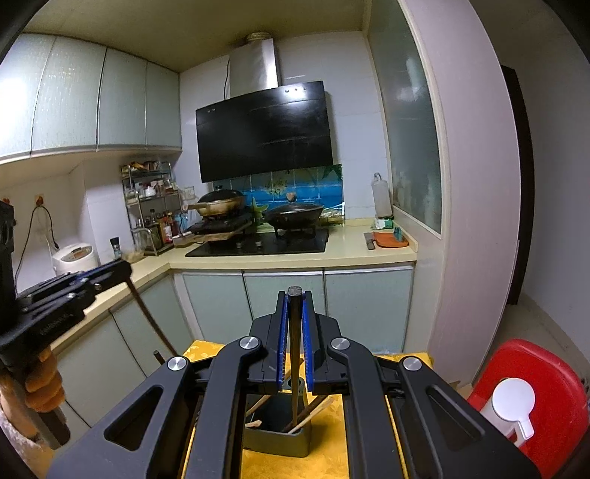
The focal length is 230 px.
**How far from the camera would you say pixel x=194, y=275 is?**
about 107.8 centimetres

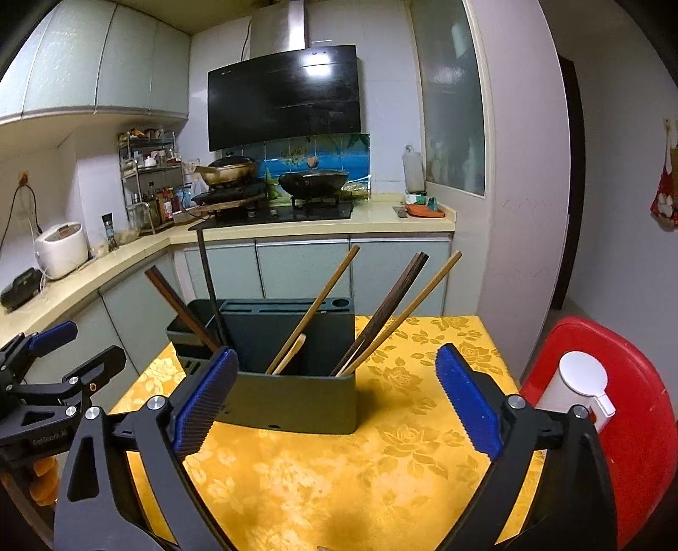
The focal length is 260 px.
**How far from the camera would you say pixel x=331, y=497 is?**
about 21.0 centimetres

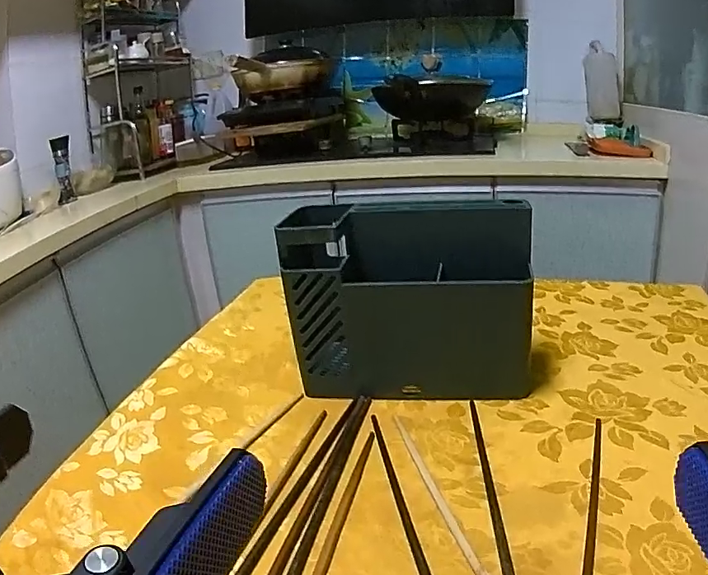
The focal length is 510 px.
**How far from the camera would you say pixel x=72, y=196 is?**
about 123.0 centimetres

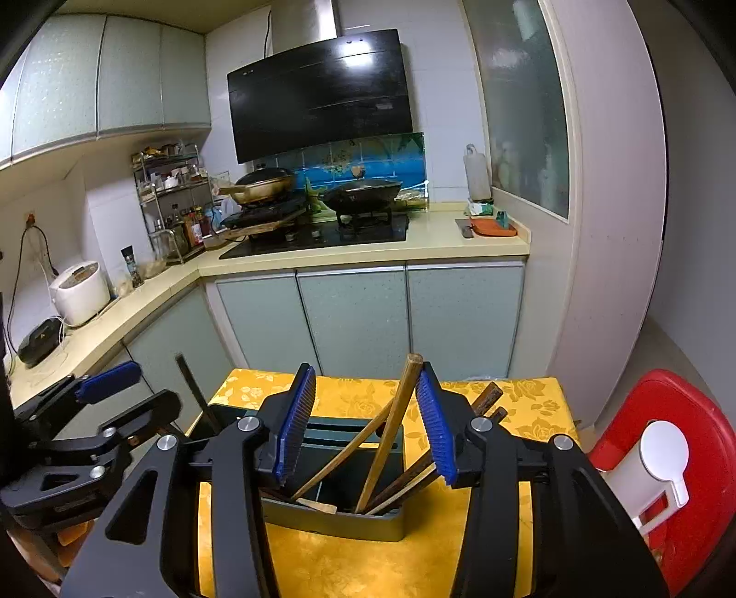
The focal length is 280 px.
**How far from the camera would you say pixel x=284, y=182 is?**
about 104.6 centimetres

